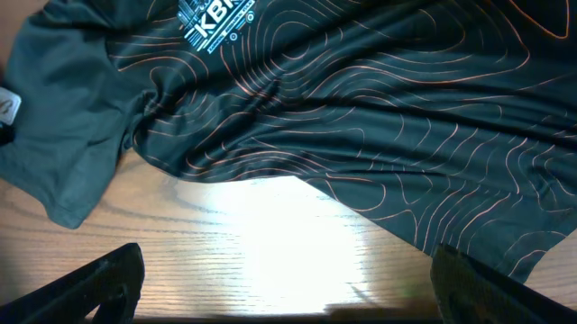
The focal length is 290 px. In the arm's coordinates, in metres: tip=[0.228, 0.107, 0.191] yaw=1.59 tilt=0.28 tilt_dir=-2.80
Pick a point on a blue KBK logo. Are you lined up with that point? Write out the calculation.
Blue KBK logo: pixel (213, 19)
Where the gripper would land: (304, 162)
Error right in the image ≈ -0.085 m
Error up in the image ≈ 0.133 m
Image right, in the arm's axes = (cos(yaw), sin(yaw)) = (cos(1.59), sin(1.59)) = (-0.019, 1.000)
Image up, in the arm's axes = (-sin(yaw), cos(yaw)) = (-1.000, -0.019)
Move = error right × image right + error up × image up = -0.085 × (-0.019, 1.000) + 0.133 × (-1.000, -0.019) = (-0.131, -0.088) m
Goal = tip + move = (0.228, 0.107) + (-0.131, -0.088) = (0.097, 0.019) m
Length of the move = √((-0.131)² + (-0.088)²) = 0.158 m
Lined up (within 0.02 m)? 0.158 ≥ 0.02, so no
